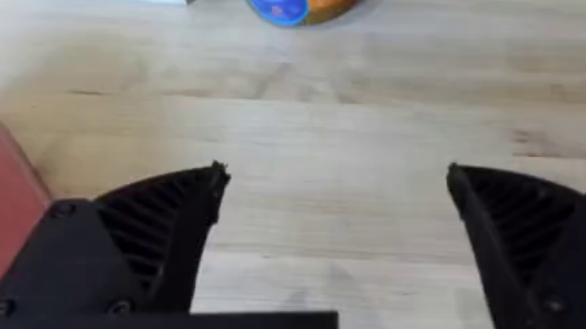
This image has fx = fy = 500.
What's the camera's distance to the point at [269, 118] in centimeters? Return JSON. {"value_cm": 40.6}
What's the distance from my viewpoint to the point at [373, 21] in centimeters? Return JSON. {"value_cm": 46.7}
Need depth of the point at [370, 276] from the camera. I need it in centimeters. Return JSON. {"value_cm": 33.2}
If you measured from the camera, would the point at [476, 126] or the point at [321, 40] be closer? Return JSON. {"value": "point at [476, 126]"}
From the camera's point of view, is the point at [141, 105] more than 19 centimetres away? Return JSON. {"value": true}
